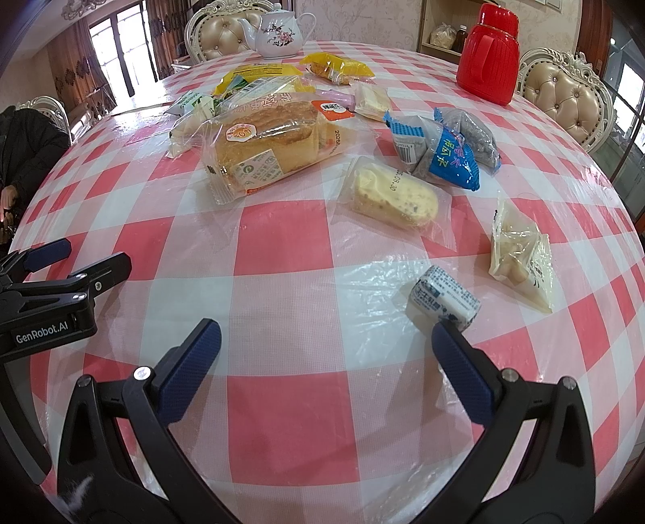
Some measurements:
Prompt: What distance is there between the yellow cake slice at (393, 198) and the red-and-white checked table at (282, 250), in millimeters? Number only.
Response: 73

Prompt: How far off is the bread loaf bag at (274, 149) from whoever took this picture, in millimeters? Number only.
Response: 144

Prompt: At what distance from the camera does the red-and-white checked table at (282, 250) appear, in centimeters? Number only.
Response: 14.3

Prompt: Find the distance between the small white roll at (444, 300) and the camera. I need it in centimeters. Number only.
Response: 10.1

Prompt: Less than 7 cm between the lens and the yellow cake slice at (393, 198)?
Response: No.

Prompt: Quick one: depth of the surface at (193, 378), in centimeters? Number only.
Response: 7.7

